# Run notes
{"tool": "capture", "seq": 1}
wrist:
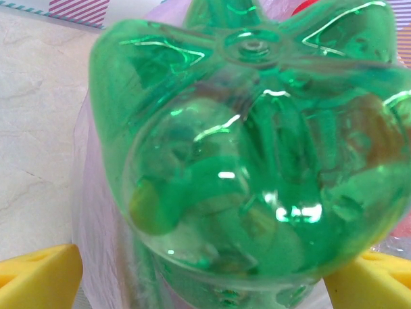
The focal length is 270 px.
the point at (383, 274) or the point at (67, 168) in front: The point at (383, 274)
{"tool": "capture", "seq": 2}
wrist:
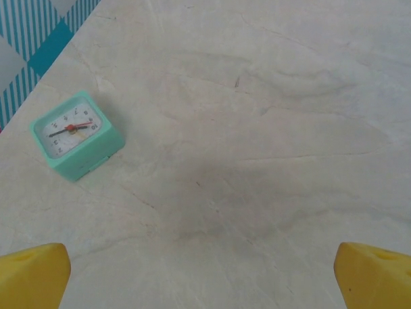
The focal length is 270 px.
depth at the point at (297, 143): 0.219 m
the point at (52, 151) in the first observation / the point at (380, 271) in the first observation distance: 0.362 m
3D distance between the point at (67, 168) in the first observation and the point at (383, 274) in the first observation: 0.351 m
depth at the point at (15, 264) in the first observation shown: 0.072 m
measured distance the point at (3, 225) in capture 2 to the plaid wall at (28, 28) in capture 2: 0.254 m
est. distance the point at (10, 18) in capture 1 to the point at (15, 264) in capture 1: 0.453 m
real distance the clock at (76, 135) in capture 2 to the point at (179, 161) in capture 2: 0.091 m
